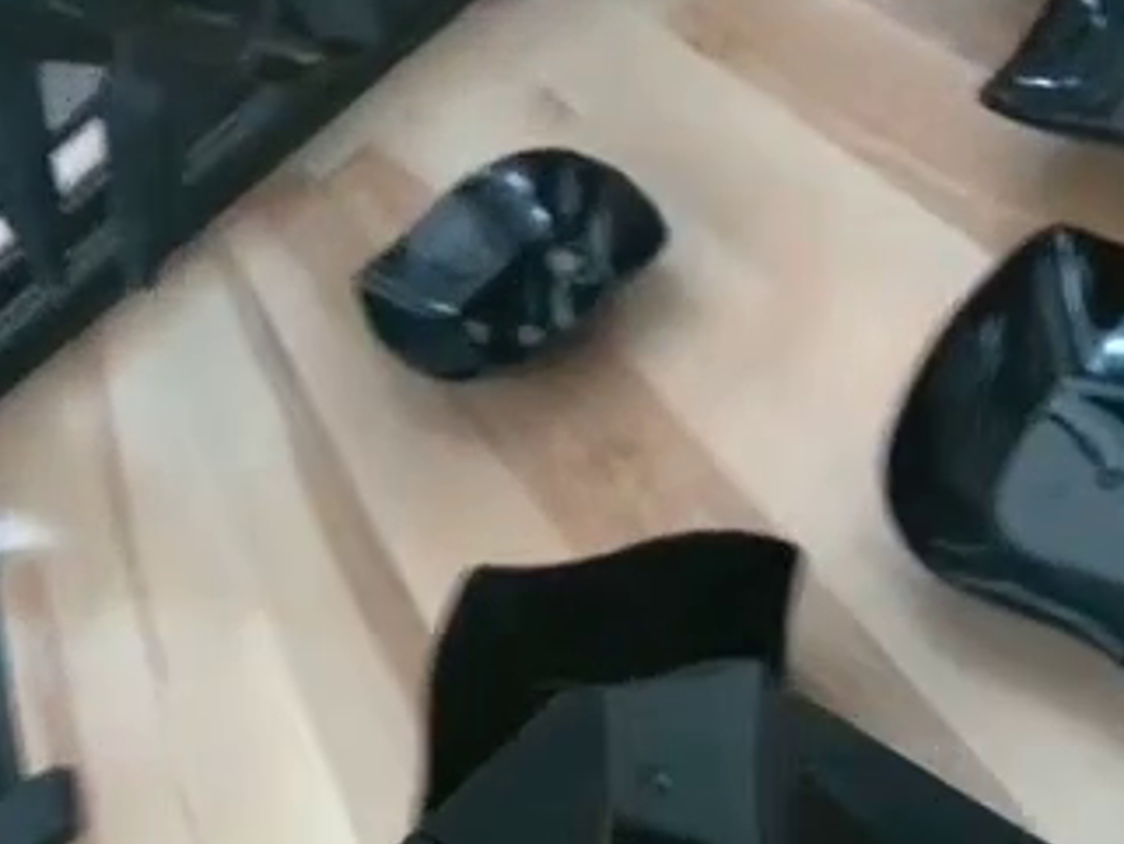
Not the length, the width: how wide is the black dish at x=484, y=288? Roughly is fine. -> 8 cm
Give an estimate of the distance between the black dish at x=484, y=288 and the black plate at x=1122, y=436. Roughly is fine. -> 18 cm
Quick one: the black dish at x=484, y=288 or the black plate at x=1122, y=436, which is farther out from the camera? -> the black dish
